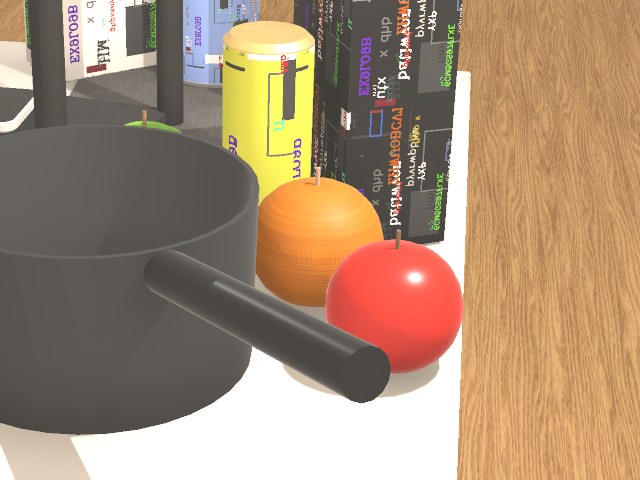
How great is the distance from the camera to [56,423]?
687mm

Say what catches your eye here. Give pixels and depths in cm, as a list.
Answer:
- pot (120,308): 66.2 cm

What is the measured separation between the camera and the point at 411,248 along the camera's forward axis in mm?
736

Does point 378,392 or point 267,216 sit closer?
point 378,392

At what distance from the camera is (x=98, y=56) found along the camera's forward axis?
1148 mm

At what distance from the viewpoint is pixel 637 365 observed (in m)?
2.55

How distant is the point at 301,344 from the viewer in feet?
1.78

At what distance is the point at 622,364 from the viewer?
2556 mm

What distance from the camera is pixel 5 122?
1006 millimetres

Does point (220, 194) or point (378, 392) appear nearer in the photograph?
point (378, 392)

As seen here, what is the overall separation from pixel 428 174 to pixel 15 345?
0.30m

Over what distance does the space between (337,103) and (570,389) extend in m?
1.71

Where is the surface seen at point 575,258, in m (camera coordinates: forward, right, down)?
(2.941, 0.522, 0.038)

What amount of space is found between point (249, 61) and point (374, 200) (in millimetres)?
119

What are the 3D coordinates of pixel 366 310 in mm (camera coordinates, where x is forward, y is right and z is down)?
(716, 23, 35)

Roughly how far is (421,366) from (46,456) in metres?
0.19

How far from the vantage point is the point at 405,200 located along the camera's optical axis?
872 millimetres

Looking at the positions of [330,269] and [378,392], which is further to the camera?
[330,269]
